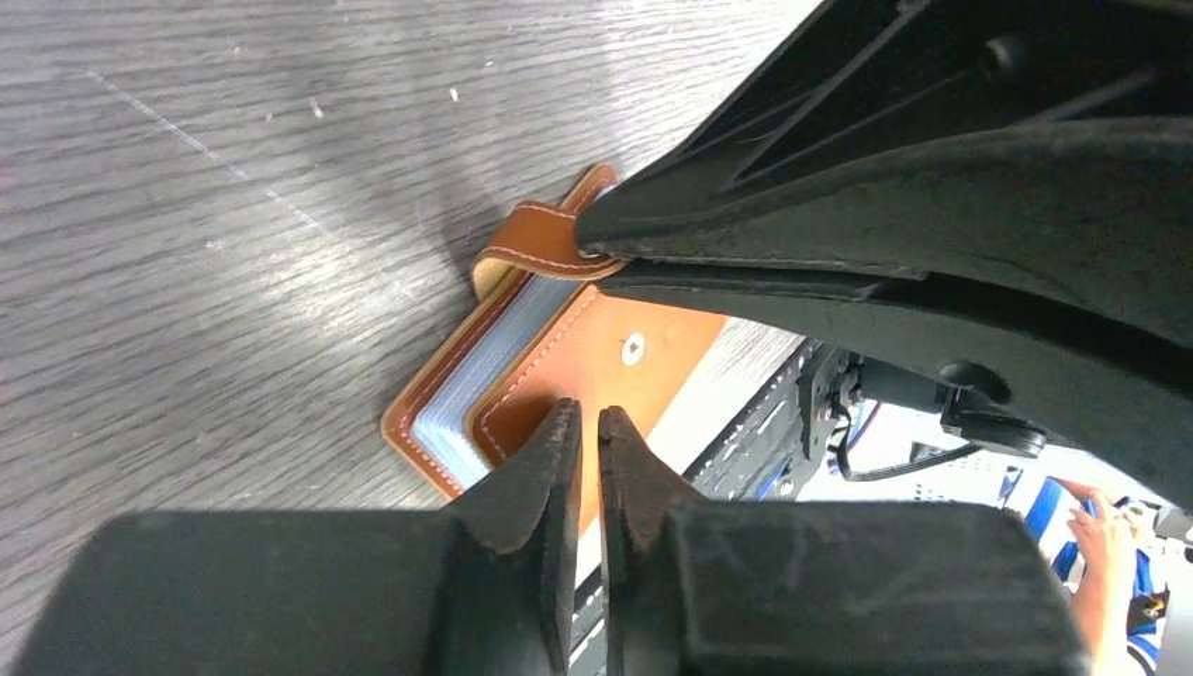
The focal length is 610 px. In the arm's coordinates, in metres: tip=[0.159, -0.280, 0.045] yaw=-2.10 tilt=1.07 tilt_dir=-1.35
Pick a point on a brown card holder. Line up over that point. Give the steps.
Brown card holder: at (615, 352)
Going straight down, the gripper lands at: (490, 389)
Offset right in the image ≈ 0.014 m
Offset up in the image ≈ 0.013 m
Image right, in the arm's axes = (cos(yaw), sin(yaw)) = (cos(-2.10), sin(-2.10)) = (-0.505, -0.863)
Image up, in the arm's axes = (-sin(yaw), cos(yaw)) = (0.863, -0.505)
Move = offset right · image right + offset up · image up = 0.014 · (-0.505, -0.863) + 0.013 · (0.863, -0.505) = (0.004, -0.019) m
Target = tip + move = (0.159, -0.280) + (0.004, -0.019) = (0.163, -0.299) m
Length of the move = √(0.004² + (-0.019)²) = 0.019 m
Lined up to begin with (within 0.02 m)? 0.019 < 0.02, so yes
